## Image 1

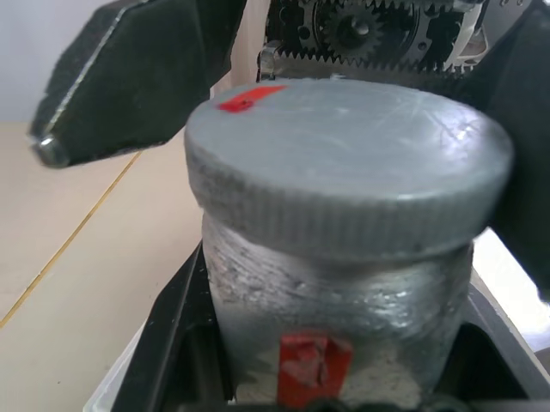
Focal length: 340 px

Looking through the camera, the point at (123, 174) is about 18.5in away.
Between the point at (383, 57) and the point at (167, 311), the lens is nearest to the point at (167, 311).
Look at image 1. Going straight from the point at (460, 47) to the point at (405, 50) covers 0.5in.
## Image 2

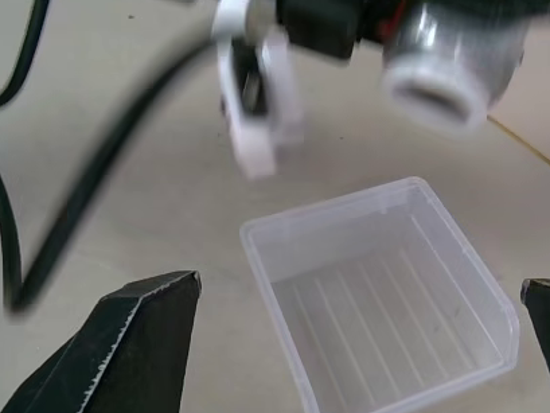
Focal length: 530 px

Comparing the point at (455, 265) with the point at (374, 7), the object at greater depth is the point at (455, 265).
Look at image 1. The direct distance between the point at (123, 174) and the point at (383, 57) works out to 17.8in.
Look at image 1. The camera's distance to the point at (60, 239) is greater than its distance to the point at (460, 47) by 10.6in.
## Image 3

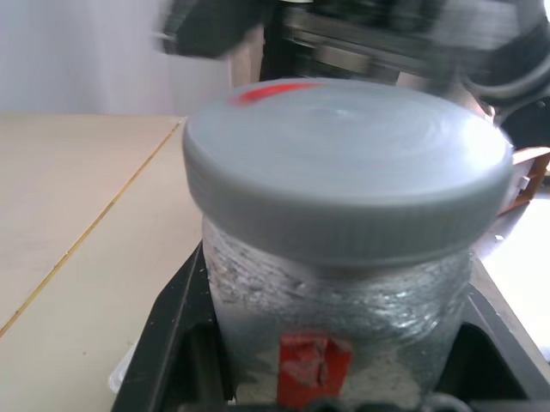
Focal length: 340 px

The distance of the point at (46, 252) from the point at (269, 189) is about 13.7in.
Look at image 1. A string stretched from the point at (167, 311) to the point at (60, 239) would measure 13.9in.
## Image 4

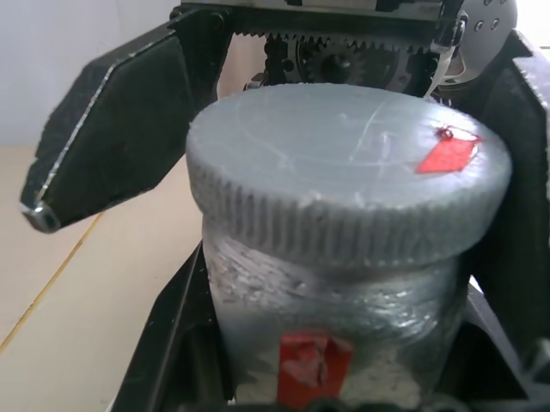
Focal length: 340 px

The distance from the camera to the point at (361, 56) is 3.5in.
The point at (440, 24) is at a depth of 3.0in.
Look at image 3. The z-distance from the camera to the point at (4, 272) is 11.8in.
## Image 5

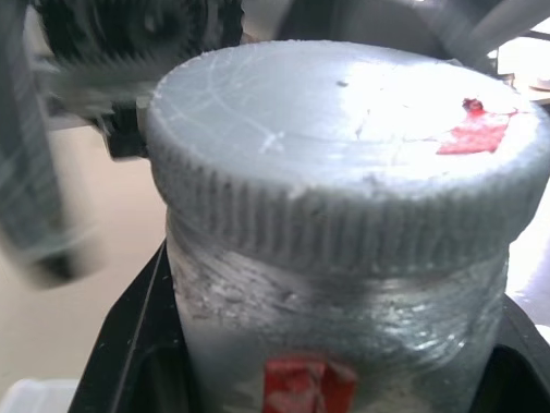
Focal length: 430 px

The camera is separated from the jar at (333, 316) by 2.1in.
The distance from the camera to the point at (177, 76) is 2.4in.
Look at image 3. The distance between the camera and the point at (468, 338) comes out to 2.5in.
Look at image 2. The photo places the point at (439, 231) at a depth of 10.7in.
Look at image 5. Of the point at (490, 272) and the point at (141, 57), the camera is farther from the point at (141, 57).
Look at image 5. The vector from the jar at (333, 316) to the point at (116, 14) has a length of 3.0in.
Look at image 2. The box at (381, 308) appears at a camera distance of 10.6in.
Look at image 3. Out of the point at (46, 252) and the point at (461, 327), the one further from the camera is the point at (46, 252).
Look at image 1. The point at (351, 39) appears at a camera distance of 3.5in.
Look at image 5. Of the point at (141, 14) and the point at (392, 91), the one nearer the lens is the point at (392, 91).
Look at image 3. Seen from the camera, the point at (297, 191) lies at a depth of 2.1in.
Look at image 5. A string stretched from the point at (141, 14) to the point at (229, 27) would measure 0.8in.
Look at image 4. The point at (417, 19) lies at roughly 3.0in from the camera.
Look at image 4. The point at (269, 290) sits 2.1in from the camera.
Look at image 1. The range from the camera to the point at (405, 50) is 3.3in.
